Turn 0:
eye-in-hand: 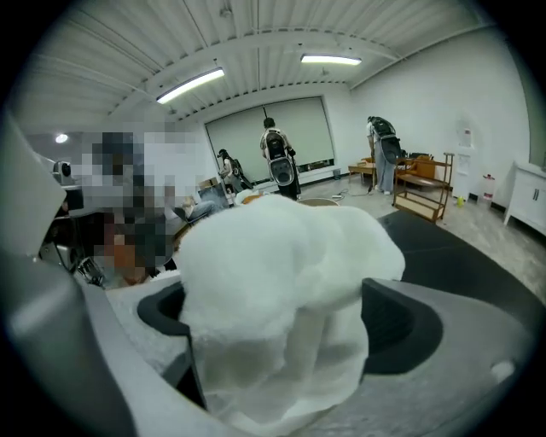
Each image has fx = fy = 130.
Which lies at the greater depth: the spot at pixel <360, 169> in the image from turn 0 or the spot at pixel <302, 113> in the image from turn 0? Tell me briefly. That would be the spot at pixel <302, 113> in the image from turn 0.
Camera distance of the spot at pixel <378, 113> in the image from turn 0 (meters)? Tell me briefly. 2.43 m or so.
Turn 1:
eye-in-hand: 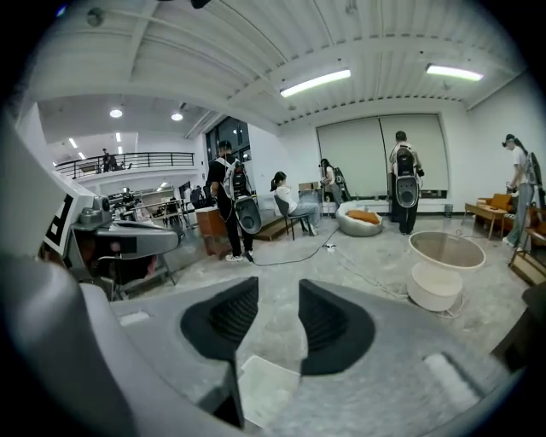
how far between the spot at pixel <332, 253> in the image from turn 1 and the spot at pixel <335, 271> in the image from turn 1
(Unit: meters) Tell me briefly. My estimate is 0.41 m.
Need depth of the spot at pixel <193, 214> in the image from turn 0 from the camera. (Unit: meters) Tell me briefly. The depth is 2.02 m.
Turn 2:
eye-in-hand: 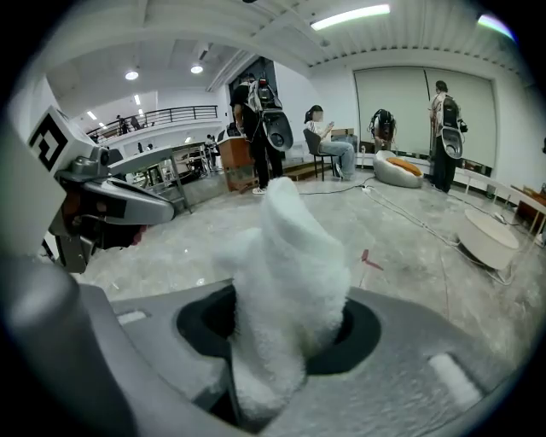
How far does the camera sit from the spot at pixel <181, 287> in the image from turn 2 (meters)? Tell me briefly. 0.47 m, roughly.
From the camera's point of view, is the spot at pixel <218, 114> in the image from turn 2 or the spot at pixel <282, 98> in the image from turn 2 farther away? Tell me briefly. That's the spot at pixel <218, 114> in the image from turn 2.
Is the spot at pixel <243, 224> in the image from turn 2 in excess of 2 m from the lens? no
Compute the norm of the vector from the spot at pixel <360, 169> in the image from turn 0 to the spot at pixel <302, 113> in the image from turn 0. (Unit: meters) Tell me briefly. It comes to 2.31 m.
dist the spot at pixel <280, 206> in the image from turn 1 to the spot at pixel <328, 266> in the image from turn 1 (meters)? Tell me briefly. I'd say 1.25 m.
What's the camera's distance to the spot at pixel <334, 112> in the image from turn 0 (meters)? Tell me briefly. 3.02 m or so.
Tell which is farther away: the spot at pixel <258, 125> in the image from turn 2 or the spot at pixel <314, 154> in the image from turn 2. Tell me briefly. The spot at pixel <314, 154> in the image from turn 2, it's more distant.
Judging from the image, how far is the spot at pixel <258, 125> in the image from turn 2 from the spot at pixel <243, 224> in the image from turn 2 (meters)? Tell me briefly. I get 1.04 m.
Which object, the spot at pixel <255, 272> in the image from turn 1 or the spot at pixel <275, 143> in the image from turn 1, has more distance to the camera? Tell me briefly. That would be the spot at pixel <275, 143> in the image from turn 1.
